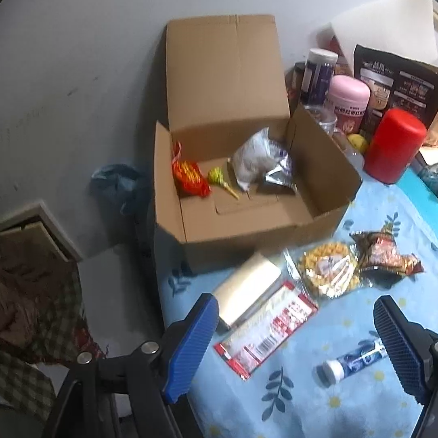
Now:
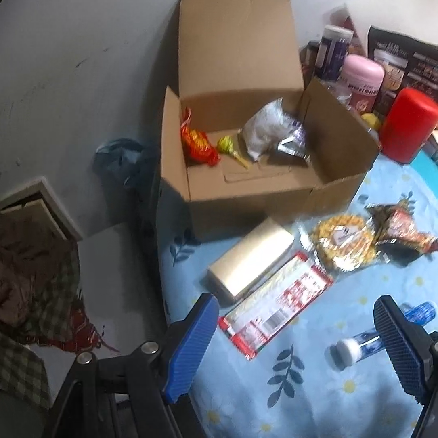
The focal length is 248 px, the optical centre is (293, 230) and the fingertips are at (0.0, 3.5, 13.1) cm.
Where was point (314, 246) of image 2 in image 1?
[300, 276]
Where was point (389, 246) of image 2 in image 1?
[371, 272]
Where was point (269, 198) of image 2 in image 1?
[257, 235]
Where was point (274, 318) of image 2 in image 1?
[265, 343]
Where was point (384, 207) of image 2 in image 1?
[367, 234]
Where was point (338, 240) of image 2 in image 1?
[323, 269]
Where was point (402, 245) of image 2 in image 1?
[384, 270]
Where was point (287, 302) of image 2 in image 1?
[276, 329]
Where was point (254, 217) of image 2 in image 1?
[244, 250]
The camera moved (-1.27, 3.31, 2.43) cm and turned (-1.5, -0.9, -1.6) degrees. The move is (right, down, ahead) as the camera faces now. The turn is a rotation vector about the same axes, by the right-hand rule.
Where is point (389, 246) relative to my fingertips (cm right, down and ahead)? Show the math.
Same point in image 1: (371, 272)
Lens distortion: small
With the camera's turn undone = (371, 272) rotated by (1.5, 0.9, 1.6) degrees = (374, 268)
Disparity in y = 268 - 246 = 22 px
Pixels from centre = 268 - 230 = 38 px
Depth = (focal length * move down - pixels from centre * move ahead) / disparity = (248 * 3.31 - 38 * 2.43) / 22 = (820.88 - 92.34) / 22 = 728.54 / 22 = 33.1 cm
Right of the camera ≈ 13.4 cm
Down from the camera ≈ 2.3 cm
Offset = (right, down, depth) - fingertips = (13.4, 2.3, 33.1) - (0.0, 3.5, 13.1) = (13.4, -1.2, 20.0) cm
Is that point where the fingertips would close? no
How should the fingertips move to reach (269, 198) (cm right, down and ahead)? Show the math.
Same point in image 1: (257, 235)
Lens distortion: small
With the camera's turn undone = (257, 235) rotated by (1.5, 0.9, 1.6) degrees = (261, 228)
Disparity in y = 228 - 198 = 30 px
Pixels from centre = 228 - 230 = -2 px
Depth = (focal length * move down - pixels from centre * move ahead) / disparity = (248 * 3.31 - (-2) * 2.43) / 30 = (820.88 - (-4.86)) / 30 = 825.74 / 30 = 27.5 cm
Right of the camera = (x - centre x) * depth / focal length = (269 - 293) * 27.5 / 248 = -2.7 cm
Down from the camera = (y - centre y) * depth / focal length = (198 - 230) * 27.5 / 248 = -3.5 cm
Offset = (right, down, depth) - fingertips = (-2.7, -3.5, 27.5) - (0.0, 3.5, 13.1) = (-2.7, -7.0, 14.4) cm
Is that point where the fingertips would close? no
